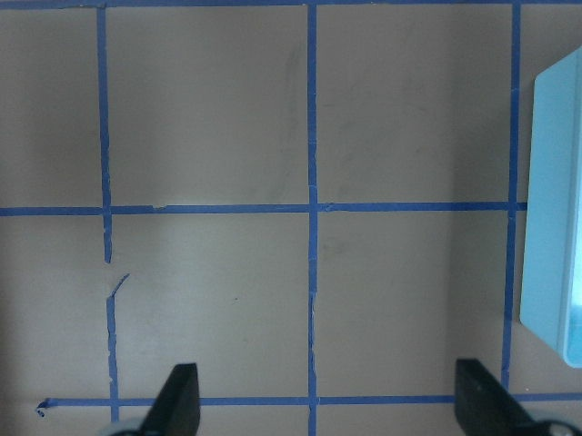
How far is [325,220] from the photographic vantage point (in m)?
0.51

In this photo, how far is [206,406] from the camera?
0.52 meters

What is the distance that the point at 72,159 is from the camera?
49.8 centimetres

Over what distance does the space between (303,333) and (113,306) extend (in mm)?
234

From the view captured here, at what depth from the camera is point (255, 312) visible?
1.685 ft

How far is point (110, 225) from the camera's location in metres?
0.50

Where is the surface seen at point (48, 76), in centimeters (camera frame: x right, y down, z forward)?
(-29.0, -16.2, 48.9)

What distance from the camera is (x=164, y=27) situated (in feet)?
1.59

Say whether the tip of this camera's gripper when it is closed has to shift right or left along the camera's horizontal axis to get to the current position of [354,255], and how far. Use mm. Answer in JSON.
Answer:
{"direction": "right", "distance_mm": 59}

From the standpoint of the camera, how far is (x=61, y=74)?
48.9 cm

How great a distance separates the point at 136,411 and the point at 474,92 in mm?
566

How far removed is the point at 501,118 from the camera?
0.50 meters

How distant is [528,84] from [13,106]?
60.8 cm

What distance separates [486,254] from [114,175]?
45.8 centimetres

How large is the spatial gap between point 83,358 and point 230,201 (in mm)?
268

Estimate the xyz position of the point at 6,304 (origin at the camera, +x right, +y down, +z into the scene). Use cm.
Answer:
(-35.5, 11.0, 51.1)

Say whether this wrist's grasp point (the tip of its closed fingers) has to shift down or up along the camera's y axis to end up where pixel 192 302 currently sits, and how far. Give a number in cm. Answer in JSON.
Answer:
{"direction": "down", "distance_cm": 4.6}

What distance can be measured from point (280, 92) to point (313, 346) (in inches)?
12.20

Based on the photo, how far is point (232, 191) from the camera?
50.2 centimetres

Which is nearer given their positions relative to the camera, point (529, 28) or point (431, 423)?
point (529, 28)

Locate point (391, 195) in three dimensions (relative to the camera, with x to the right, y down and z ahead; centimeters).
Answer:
(11.4, -2.3, 50.3)

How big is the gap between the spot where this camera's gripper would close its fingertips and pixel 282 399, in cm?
40.1

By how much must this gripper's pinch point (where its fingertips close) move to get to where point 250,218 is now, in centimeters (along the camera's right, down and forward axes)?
(-6.6, -5.6, 34.5)
